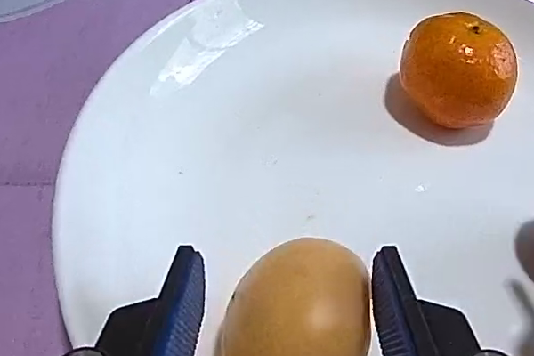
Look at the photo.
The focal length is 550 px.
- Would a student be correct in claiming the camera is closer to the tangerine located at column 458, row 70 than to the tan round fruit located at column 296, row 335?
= no
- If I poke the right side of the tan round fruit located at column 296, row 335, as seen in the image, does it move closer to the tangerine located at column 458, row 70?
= no
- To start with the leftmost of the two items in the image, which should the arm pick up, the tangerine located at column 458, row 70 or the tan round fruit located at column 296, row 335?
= the tan round fruit
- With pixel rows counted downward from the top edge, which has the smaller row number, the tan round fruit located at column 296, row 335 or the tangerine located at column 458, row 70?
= the tangerine
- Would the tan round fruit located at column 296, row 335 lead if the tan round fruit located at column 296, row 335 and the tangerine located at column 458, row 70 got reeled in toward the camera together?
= yes
